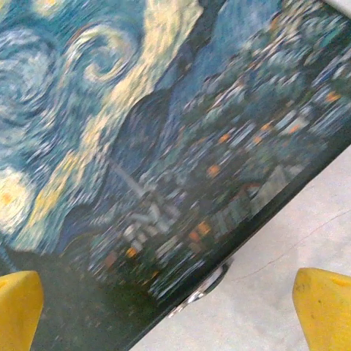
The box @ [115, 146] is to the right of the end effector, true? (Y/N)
N
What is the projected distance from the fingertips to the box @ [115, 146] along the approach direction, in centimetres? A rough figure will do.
Roughly 5 cm
